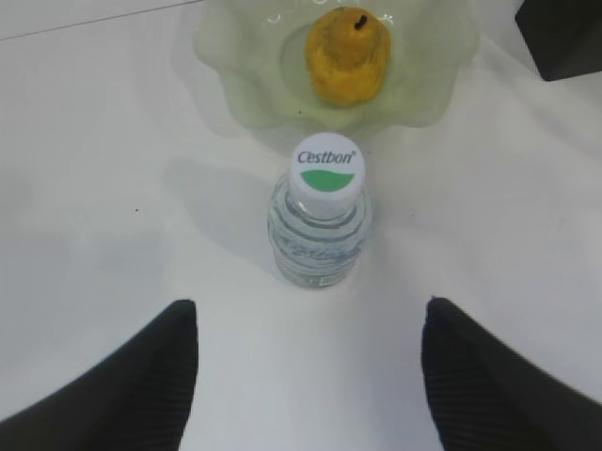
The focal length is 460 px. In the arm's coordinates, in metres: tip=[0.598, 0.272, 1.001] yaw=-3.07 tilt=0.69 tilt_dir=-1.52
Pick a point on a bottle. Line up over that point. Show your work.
Bottle: pixel (321, 213)
Going straight down, the gripper lands at: (300, 355)
Offset right in the picture ~ 0.007 m
Offset up in the picture ~ 0.053 m
Picture right, in the arm's axes = (cos(yaw), sin(yaw)) = (cos(-3.07), sin(-3.07)) = (-0.997, -0.072)
Picture up, in the arm's axes = (-sin(yaw), cos(yaw)) = (0.072, -0.997)
Move = offset right * picture right + offset up * picture up = 0.007 * (-0.997, -0.072) + 0.053 * (0.072, -0.997) = (-0.003, -0.053) m
Goal = tip + move = (0.598, 0.272) + (-0.003, -0.053) = (0.595, 0.219) m
Distance to move = sqrt((-0.003)**2 + (-0.053)**2) = 0.053 m
Already lined up (within 0.02 m)? 0.053 >= 0.02, so no
